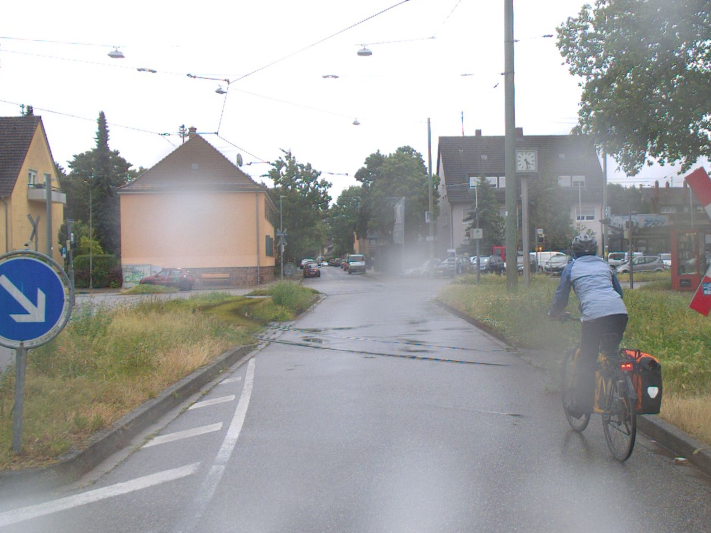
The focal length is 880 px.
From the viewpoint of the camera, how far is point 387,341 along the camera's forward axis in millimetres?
15512

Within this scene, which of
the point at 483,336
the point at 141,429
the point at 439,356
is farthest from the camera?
the point at 483,336

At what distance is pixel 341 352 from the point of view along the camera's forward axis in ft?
48.3

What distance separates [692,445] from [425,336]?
10307mm

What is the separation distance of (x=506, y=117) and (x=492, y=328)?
8.10 metres

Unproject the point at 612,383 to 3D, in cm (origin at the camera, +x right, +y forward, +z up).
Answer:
(198, 667, -86)

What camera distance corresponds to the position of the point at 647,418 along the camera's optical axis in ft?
21.1

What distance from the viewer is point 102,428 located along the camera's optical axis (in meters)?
6.62

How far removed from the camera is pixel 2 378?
929cm

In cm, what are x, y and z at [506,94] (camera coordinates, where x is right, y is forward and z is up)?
(415, 2383, 451)

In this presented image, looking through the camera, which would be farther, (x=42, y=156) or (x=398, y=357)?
(x=42, y=156)

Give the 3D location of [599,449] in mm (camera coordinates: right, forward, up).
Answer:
(1860, 6610, -1336)

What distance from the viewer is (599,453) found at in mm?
6506

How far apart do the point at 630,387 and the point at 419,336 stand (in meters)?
10.3

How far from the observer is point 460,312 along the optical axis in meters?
24.2

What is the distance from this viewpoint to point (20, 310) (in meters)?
6.52

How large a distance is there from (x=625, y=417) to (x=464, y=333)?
10712 millimetres

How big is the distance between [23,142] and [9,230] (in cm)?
784

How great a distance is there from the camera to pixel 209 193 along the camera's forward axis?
6497cm

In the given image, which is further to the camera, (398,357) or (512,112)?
(512,112)

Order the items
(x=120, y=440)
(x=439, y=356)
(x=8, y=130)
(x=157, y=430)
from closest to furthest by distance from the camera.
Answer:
(x=120, y=440)
(x=157, y=430)
(x=439, y=356)
(x=8, y=130)

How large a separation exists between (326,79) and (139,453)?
1626 cm

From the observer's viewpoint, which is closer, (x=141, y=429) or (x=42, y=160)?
(x=141, y=429)
